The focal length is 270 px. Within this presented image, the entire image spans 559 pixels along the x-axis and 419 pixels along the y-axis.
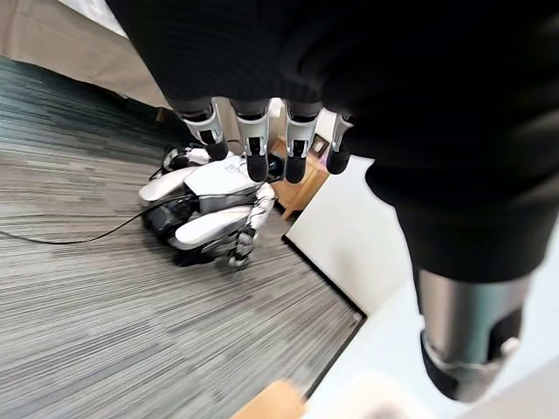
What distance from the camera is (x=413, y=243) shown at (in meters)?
0.090

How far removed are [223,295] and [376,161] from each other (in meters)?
0.895

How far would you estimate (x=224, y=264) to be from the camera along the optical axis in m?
0.997

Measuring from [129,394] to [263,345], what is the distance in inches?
15.09

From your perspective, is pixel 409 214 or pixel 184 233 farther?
pixel 184 233

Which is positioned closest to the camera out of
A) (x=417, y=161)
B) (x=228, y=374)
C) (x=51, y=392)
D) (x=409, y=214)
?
(x=417, y=161)

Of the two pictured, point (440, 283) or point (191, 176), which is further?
point (191, 176)

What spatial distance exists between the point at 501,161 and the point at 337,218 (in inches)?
48.26

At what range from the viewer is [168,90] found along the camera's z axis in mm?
84

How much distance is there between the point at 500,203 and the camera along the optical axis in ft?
0.209

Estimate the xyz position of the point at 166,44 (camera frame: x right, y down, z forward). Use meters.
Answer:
(-0.026, -0.040, 0.060)

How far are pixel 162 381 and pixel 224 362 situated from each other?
0.171 m

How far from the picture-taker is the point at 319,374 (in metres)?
0.887

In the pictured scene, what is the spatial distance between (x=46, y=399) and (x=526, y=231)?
71.9cm

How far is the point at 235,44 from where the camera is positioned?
0.056 m

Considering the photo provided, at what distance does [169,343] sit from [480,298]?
0.786 m

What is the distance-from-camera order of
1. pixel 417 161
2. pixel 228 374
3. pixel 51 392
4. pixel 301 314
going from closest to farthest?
pixel 417 161
pixel 51 392
pixel 228 374
pixel 301 314

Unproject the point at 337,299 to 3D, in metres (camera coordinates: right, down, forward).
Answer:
(0.233, 0.333, 1.221)

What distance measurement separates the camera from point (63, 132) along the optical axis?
3.288 feet

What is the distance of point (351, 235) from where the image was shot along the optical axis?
122.9 centimetres

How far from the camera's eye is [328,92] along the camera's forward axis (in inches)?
2.18

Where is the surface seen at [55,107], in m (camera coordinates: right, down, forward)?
(-0.917, -0.471, 1.079)
